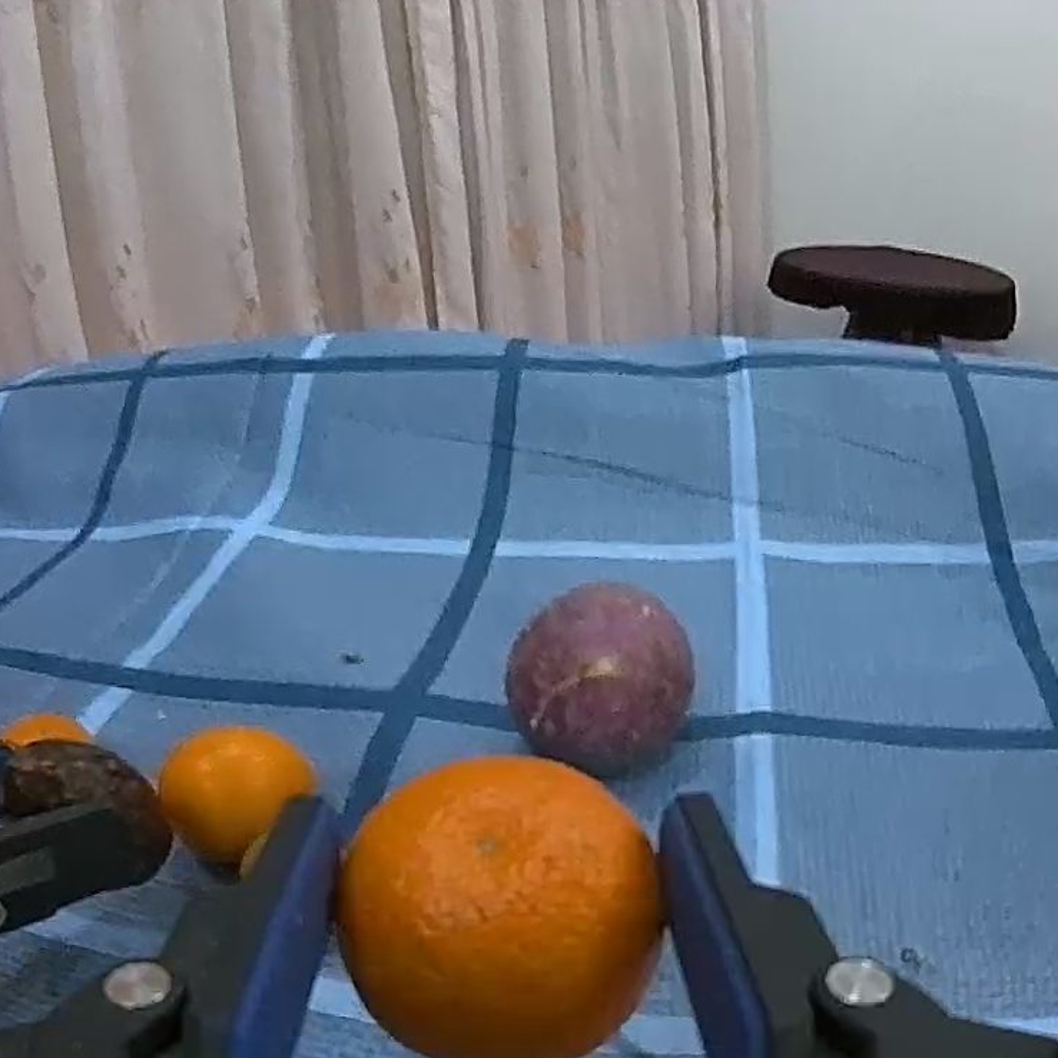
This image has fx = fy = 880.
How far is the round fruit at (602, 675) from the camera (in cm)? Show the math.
True span ≈ 4.9 cm
Opposite edges: (513, 642), (689, 707)
Apparent span = sqrt((689 - 513)^2 + (707 - 642)^2) = 188 px
Depth = focal length * true span / apparent span = 880 * 4.9 / 188 = 22.9 cm
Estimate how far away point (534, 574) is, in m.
0.335
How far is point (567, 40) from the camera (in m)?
1.616
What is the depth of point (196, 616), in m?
0.321
